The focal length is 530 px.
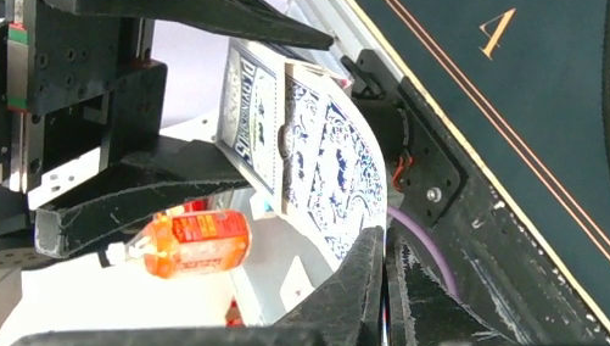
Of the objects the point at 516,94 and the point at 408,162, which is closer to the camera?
the point at 516,94

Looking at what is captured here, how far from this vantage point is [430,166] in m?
0.474

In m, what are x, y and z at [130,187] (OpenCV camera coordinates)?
(-0.072, 0.006, 0.236)

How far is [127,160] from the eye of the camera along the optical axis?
0.843ft

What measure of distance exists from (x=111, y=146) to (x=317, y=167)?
9.9 cm

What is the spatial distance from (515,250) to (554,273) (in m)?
0.039

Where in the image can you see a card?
(334, 168)

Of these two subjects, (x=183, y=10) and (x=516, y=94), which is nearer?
(x=183, y=10)

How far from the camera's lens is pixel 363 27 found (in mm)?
573

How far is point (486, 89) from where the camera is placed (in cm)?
41.6

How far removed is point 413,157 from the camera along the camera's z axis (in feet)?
1.627

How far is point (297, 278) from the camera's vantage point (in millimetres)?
745

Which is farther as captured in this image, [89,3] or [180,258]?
[180,258]

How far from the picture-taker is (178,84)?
74.6 cm

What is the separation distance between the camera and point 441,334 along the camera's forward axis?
0.074m

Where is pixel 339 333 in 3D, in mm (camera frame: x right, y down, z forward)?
(5, 24, 78)

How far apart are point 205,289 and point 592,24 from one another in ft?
3.345

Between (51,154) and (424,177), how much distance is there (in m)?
0.334
